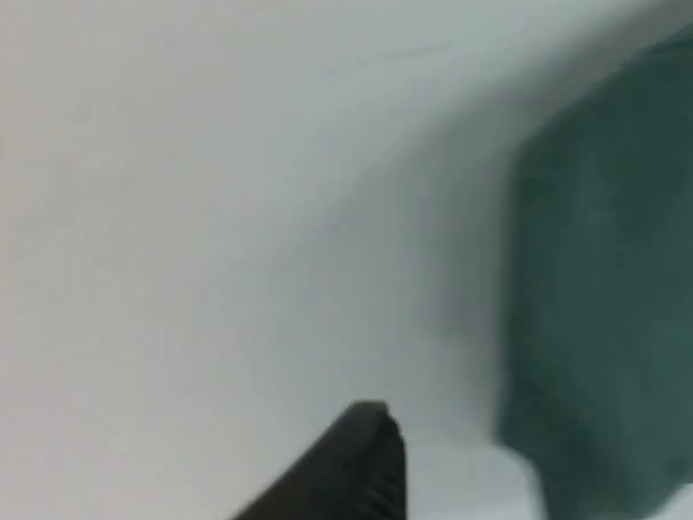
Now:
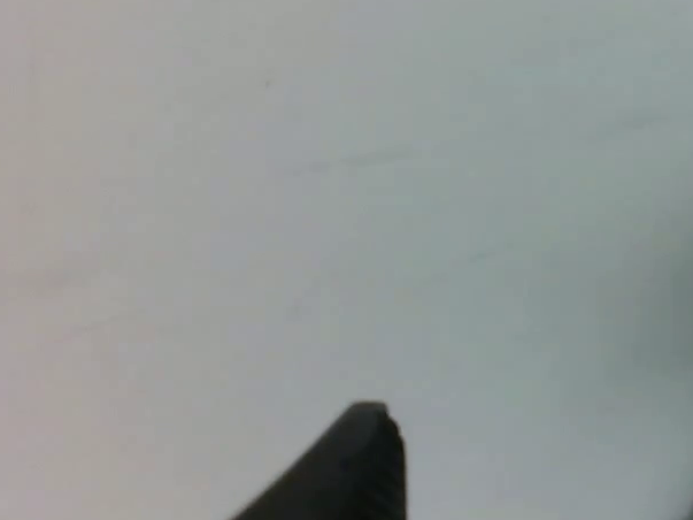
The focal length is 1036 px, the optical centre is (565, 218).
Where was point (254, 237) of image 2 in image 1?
[305, 138]
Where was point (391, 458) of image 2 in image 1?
on the gripper
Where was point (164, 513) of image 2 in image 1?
[241, 406]
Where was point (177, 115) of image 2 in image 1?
[223, 21]
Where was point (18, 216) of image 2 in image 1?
[82, 126]
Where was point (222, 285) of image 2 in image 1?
[278, 186]
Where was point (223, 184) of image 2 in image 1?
[272, 87]
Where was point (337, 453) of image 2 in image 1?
on the gripper
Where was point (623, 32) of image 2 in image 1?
out of view
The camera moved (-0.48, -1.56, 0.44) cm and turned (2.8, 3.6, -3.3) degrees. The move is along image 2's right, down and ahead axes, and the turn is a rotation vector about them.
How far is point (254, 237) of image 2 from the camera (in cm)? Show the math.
In image 1: (305, 138)
Lens distortion: small
Corrected for the turn = (305, 138) rotated by (-2.8, -3.6, 3.3) degrees = (239, 171)
Disparity in y = 171 - 237 = -66 px
Pixels from centre = 171 - 218 = -47 px
Depth = (focal length × move down - pixels from centre × move ahead) / disparity = (1036 × (-1.56) - (-47) × 0.44) / (-66) = (-1616.16 - (-20.68)) / (-66) = -1595.48 / (-66) = 24.2 cm
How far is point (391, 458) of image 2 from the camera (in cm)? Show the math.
In image 1: it moves with the camera, so can't triangulate
Estimated depth ≈ 10.7 cm
